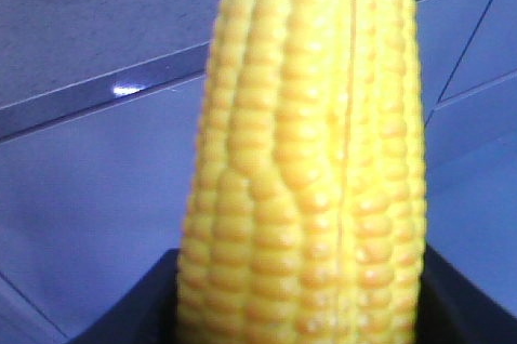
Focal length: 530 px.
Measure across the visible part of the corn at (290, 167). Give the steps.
Actual span ≈ 4.2 cm
Opposite edges: (197, 162), (422, 174)
Span in the image = sqrt((422 - 197)^2 + (174 - 162)^2) = 225 px
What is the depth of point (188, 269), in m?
0.092
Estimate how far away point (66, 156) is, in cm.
62.3
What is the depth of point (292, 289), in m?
0.084
